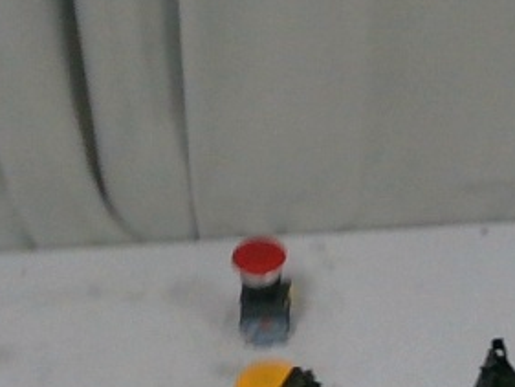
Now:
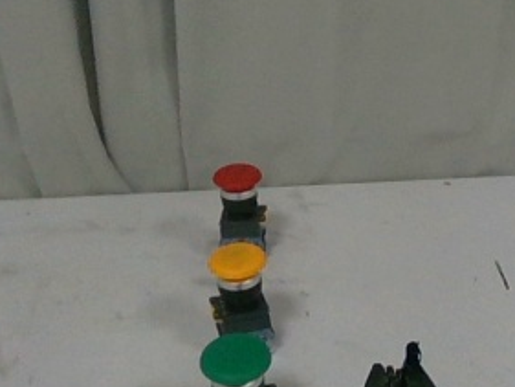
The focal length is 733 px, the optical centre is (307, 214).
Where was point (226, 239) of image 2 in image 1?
[245, 322]
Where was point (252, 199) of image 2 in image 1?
[275, 281]
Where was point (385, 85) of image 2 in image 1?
[422, 132]
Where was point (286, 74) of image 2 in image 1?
[310, 123]
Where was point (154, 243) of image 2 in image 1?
[166, 314]
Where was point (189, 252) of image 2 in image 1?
[205, 328]
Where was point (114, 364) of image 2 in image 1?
out of view
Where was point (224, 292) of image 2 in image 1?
out of view
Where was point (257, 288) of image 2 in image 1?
out of view
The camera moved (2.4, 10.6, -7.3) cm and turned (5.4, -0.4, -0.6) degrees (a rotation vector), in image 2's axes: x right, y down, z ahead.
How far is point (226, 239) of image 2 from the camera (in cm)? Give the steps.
In image 1: (245, 322)
Lens distortion: small
With the camera's turn undone = (245, 322) rotated by (-5.4, 0.4, 0.6) degrees = (248, 393)
Disparity in y = 393 - 239 = 154 px
Pixels from centre = 393 - 214 = 179 px
Depth = (focal length * move down - pixels from centre * move ahead) / disparity = (733 * 10.6 - 179 * (-7.3)) / 154 = (7769.8 - (-1306.7)) / 154 = 9076.5 / 154 = 58.9 cm
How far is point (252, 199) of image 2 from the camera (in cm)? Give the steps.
In image 1: (275, 281)
Lens distortion: small
With the camera's turn undone = (275, 281) rotated by (-5.4, 0.4, 0.6) degrees = (279, 351)
Disparity in y = 351 - 199 = 152 px
Pixels from centre = 351 - 214 = 137 px
Depth = (focal length * move down - pixels from centre * move ahead) / disparity = (733 * 10.6 - 137 * (-7.3)) / 152 = (7769.8 - (-1000.1)) / 152 = 8769.9 / 152 = 57.7 cm
